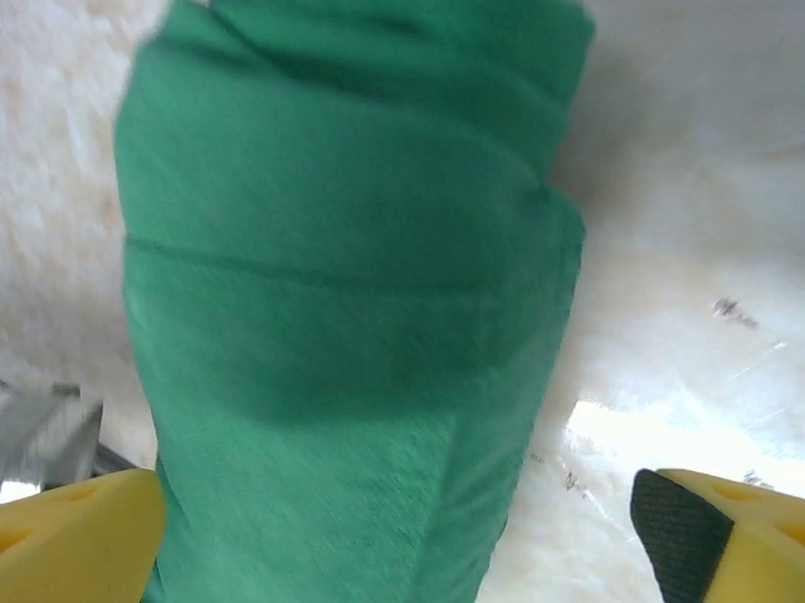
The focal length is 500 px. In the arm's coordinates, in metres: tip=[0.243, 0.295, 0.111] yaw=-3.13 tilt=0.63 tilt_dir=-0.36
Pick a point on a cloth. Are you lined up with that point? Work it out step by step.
Cloth: at (354, 245)
Going straight down, the gripper lands at: (436, 466)
Offset right in the picture ≈ -0.013 m
Offset up in the picture ≈ 0.045 m
Picture right, in the arm's axes = (cos(yaw), sin(yaw)) = (cos(-3.13), sin(-3.13)) = (-1.000, -0.012)
Picture up, in the arm's axes = (-sin(yaw), cos(yaw)) = (0.012, -1.000)
Move = offset right × picture right + offset up × picture up = -0.013 × (-1.000, -0.012) + 0.045 × (0.012, -1.000) = (0.014, -0.045) m
New position = tip + move = (0.243, 0.295) + (0.014, -0.045) = (0.257, 0.250) m
Length of the move = √(0.014² + (-0.045)²) = 0.047 m
Lined up (within 0.02 m)? 0.047 ≥ 0.02, so no
